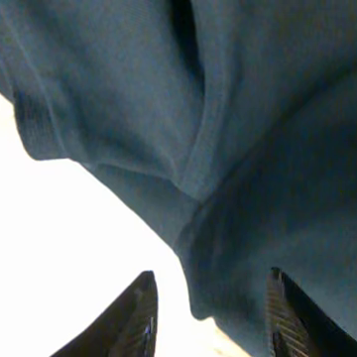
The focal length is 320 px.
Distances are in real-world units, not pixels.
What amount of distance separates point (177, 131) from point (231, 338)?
4.61 inches

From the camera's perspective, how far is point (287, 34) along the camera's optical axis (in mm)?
128

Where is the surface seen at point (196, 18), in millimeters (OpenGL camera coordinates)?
(7, 65, -130)

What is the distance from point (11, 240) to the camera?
7.24 inches

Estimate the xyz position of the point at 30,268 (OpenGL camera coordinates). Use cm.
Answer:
(-8.2, -5.0, -18.7)

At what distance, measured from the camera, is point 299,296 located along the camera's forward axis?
75 mm

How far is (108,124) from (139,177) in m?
0.029

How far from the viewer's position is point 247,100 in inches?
5.54

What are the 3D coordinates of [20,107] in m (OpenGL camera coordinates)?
(-0.073, 0.033, -0.157)

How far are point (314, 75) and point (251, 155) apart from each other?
0.044 m

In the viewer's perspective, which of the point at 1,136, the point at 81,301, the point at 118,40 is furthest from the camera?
the point at 81,301

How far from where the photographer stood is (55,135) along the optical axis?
0.159m

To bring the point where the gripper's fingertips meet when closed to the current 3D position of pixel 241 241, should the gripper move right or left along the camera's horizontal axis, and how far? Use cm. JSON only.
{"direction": "right", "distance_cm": 2.2}

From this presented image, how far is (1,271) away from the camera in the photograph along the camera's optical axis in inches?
7.53

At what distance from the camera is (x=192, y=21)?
0.436ft

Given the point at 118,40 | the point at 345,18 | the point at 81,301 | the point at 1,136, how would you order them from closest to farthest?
1. the point at 345,18
2. the point at 118,40
3. the point at 1,136
4. the point at 81,301

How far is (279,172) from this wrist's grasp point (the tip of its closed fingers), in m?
0.075

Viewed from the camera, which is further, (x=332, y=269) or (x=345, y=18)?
(x=332, y=269)

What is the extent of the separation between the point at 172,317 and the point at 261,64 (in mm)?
140

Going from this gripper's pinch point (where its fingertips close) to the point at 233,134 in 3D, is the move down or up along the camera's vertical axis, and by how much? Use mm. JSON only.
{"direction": "up", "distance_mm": 55}

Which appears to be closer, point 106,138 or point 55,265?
point 106,138

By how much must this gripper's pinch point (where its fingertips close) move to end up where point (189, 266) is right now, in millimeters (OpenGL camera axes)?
(-3, -12, -75)

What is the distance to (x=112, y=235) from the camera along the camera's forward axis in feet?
0.564

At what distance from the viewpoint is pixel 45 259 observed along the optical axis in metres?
0.183

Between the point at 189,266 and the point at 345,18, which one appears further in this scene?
the point at 189,266

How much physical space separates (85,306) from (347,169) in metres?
0.158

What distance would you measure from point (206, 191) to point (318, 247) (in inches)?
2.47
